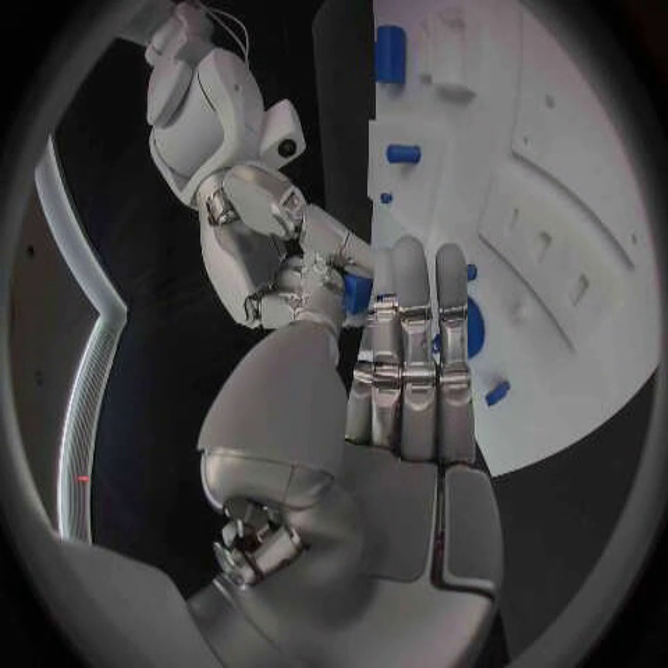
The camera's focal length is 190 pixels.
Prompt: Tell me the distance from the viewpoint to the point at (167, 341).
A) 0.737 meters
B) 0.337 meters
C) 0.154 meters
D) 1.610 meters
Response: A

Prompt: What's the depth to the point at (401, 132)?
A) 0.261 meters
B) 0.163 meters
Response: B

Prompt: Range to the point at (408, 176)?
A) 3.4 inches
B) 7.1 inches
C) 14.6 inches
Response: B

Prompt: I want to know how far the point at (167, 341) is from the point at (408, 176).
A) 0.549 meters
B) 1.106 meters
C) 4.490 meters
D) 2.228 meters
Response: B

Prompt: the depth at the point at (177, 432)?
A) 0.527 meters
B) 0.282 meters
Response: A

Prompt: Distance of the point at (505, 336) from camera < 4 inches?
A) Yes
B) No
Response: B

